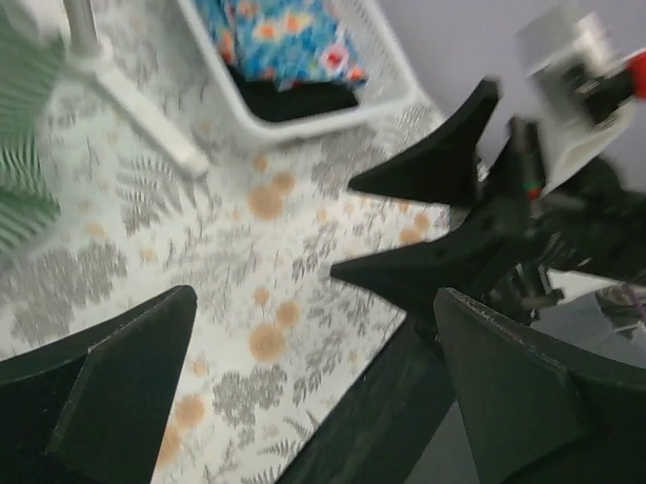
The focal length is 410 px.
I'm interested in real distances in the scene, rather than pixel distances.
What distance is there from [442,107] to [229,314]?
539mm

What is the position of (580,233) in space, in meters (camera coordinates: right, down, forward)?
(0.140, -0.005, 0.225)

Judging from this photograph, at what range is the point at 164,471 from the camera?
0.385m

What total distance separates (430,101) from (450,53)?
81mm

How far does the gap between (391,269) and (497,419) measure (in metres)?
0.143

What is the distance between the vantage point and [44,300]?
1.272 feet

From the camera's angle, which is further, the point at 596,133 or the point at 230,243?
the point at 230,243

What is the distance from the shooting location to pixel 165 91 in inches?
20.11

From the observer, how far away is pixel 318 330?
1.629 feet

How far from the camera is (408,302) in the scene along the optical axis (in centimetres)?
25.9

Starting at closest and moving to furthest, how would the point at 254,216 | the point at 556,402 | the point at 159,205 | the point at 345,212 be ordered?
the point at 556,402
the point at 159,205
the point at 254,216
the point at 345,212

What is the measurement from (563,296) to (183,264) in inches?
16.33

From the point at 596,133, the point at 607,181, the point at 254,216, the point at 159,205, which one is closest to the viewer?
the point at 596,133

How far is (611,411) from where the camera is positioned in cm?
6.1

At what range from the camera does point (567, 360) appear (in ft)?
0.268

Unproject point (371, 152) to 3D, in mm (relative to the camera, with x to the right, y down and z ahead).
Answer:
(74, -135, 623)

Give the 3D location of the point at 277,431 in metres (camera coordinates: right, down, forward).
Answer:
(-0.049, 0.205, 0.440)

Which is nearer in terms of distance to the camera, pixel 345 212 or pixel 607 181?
pixel 607 181

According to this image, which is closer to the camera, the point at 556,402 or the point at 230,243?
the point at 556,402

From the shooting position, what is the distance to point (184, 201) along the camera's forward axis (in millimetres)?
476

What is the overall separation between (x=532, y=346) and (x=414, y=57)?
29.03 inches

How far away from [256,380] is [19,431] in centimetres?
40.4

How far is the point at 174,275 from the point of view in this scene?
44.6 centimetres
